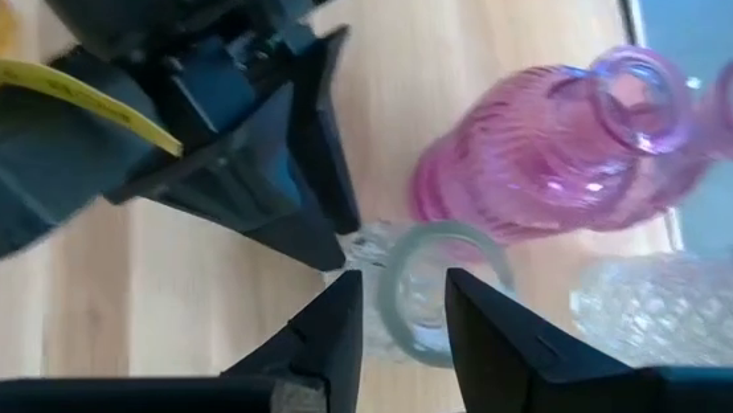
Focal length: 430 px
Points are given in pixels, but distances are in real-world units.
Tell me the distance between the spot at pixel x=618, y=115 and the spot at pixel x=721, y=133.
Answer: 4 centimetres
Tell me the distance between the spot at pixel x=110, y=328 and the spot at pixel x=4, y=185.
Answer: 21 centimetres
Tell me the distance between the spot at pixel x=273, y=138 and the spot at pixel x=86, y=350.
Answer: 20 centimetres
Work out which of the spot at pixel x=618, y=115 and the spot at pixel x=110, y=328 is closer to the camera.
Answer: the spot at pixel x=618, y=115
